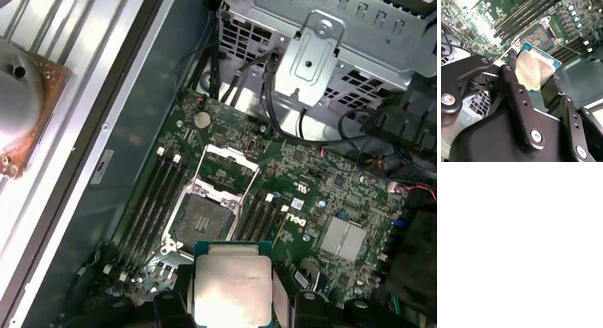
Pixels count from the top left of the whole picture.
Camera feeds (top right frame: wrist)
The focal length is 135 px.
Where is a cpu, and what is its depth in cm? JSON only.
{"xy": [537, 65], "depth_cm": 14.1}
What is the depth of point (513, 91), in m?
0.083
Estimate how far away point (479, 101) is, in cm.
36.1
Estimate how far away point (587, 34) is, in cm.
29.0
